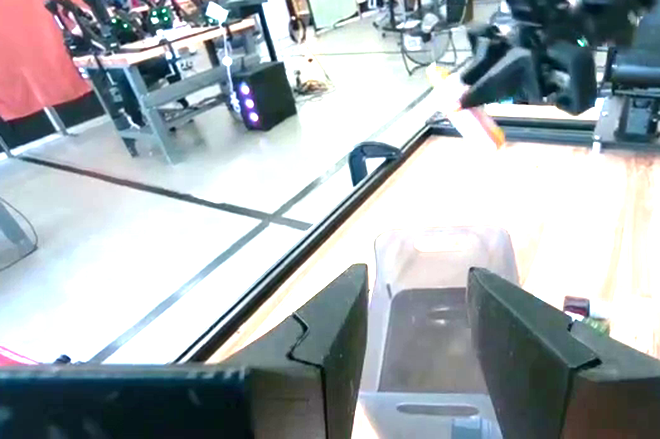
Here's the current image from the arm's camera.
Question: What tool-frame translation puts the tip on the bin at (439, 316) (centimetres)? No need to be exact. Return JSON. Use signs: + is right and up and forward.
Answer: {"right_cm": 4, "up_cm": -19, "forward_cm": 27}

